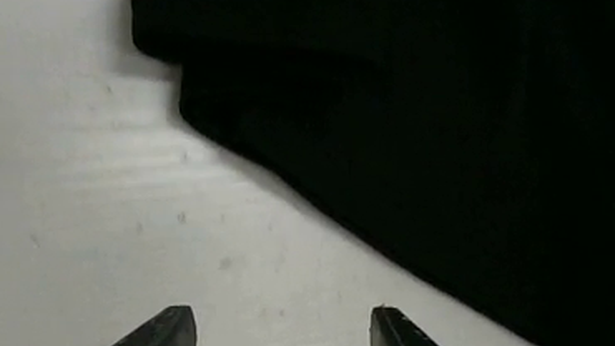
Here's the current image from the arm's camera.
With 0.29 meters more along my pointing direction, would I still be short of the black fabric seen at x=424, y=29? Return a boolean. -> false
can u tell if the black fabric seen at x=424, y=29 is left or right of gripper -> right
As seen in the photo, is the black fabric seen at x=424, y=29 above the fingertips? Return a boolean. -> true
